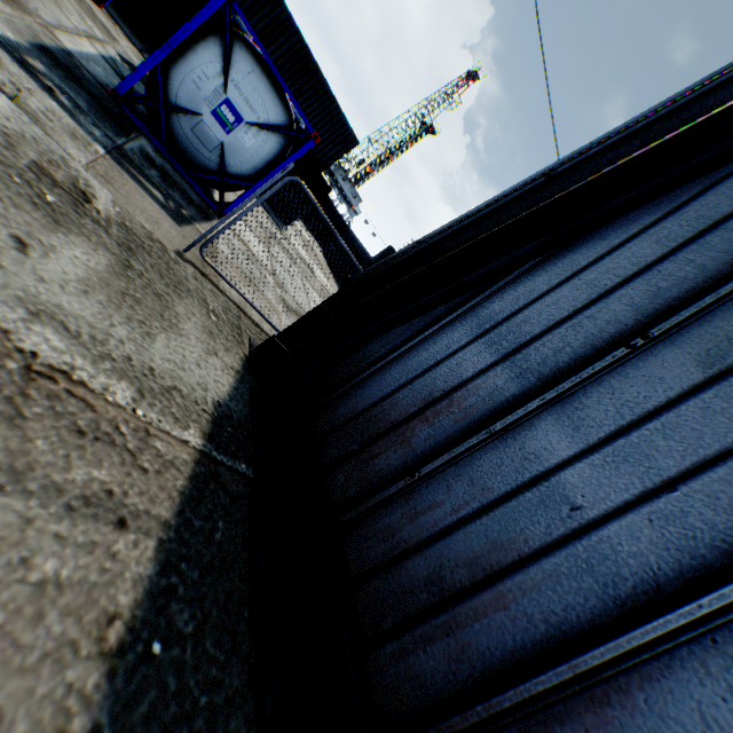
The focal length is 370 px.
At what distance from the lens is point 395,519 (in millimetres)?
2607

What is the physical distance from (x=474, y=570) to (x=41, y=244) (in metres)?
3.56

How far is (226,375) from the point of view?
12.1 ft

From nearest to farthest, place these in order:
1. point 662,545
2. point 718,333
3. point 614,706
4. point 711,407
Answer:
point 614,706
point 662,545
point 711,407
point 718,333

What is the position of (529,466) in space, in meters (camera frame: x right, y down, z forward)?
(1.05, 0.64, 2.35)

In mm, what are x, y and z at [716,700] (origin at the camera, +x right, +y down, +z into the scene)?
(1384, 1321, 1450)

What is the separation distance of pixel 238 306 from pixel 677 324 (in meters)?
6.06

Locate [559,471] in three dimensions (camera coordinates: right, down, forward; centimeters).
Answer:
(118, 64, 224)

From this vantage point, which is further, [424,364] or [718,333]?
[424,364]

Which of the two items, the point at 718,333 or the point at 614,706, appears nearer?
the point at 614,706

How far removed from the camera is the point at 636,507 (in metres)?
1.94

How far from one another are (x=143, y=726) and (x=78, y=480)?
1091 mm

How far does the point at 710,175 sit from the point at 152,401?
15.4 feet

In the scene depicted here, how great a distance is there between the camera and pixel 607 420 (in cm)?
227

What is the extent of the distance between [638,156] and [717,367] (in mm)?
2344

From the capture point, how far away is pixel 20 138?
3027 mm

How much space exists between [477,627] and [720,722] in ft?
3.15

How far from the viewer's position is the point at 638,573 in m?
1.79

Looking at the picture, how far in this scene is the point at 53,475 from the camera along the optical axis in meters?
1.73

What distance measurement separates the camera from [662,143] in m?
3.31

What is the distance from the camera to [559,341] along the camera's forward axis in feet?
9.12

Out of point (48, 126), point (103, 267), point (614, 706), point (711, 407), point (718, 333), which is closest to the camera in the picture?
point (614, 706)

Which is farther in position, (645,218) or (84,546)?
(645,218)
